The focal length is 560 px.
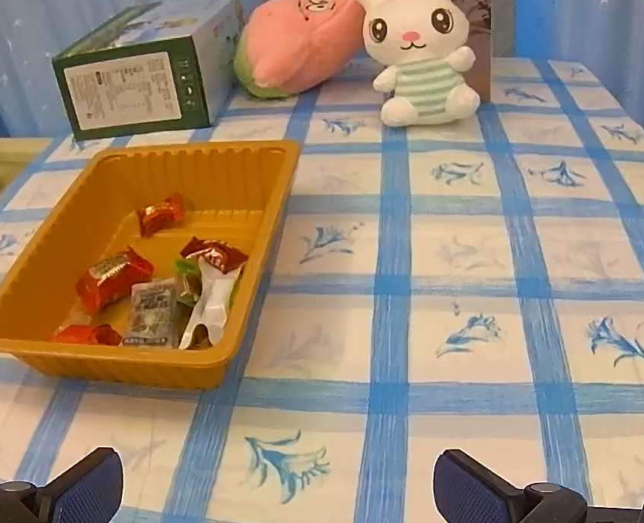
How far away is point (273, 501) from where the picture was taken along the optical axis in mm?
316

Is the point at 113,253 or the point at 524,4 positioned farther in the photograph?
the point at 524,4

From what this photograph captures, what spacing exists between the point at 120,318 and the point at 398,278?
232mm

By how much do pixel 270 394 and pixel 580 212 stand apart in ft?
1.121

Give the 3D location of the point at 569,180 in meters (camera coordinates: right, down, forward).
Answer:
(0.257, -0.088, 0.547)

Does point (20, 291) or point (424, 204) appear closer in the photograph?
point (20, 291)

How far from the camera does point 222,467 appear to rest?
0.337 m

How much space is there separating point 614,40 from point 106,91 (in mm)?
765

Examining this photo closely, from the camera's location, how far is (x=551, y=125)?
645 mm

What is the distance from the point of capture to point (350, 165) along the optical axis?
23.62 inches

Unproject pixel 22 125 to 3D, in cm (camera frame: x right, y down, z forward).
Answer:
(-79.9, -38.9, 135.2)

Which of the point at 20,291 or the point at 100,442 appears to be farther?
the point at 20,291

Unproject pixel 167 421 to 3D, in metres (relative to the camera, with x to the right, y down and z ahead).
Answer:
(-0.105, 0.109, 0.367)

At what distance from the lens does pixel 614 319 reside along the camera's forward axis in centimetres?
40.3

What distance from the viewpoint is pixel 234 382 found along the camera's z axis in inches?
15.35

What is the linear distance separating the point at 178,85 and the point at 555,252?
0.479m

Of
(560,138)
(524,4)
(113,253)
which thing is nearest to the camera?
(113,253)

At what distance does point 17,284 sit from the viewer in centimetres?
40.6

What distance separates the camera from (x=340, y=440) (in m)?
0.346

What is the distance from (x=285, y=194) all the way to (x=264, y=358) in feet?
0.440

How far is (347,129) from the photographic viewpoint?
26.12 inches

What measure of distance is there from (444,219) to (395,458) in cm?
25.1

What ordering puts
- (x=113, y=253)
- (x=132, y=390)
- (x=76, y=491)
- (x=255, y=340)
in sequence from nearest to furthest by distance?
(x=76, y=491)
(x=132, y=390)
(x=255, y=340)
(x=113, y=253)
